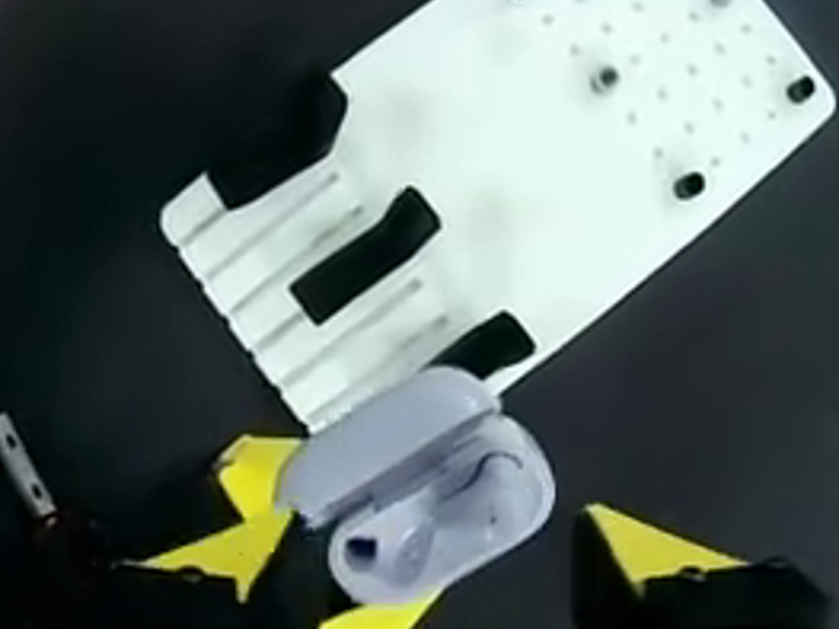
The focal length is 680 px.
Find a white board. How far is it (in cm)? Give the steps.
Pixel: (550, 113)
Edge pixels: (390, 31), (610, 309)
Apparent span = √((610 − 390)² + (309 − 31)²) = 355 px
Physical span ≈ 15.9 cm
Distance = focal length × physical span / apparent span = 680 × 15.9 / 355 = 30.5 cm
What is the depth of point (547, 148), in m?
0.292
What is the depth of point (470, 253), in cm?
29.2
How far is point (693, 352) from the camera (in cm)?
29.7
